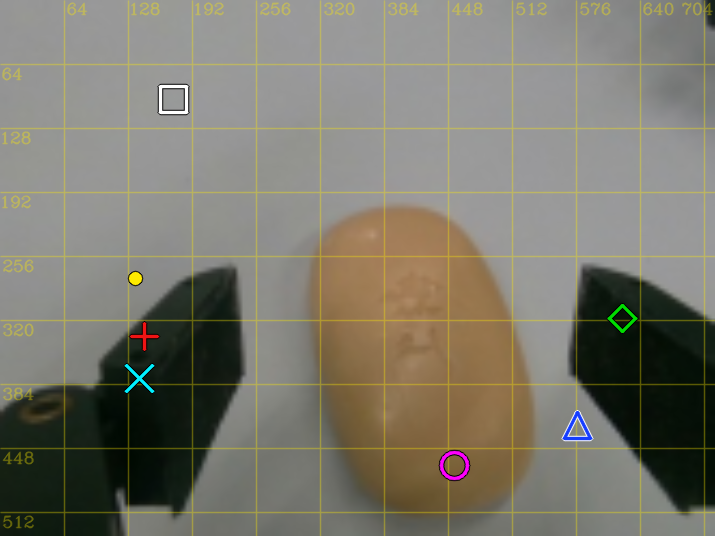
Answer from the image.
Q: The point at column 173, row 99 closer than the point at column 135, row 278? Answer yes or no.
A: No
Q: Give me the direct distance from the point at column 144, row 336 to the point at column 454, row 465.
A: 8.4 centimeters
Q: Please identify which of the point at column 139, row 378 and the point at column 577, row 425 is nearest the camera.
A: The point at column 139, row 378 is in front.
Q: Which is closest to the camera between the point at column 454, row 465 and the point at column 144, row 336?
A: That's the point at column 144, row 336.
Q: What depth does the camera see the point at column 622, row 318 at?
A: Its depth is about 8.4 centimeters.
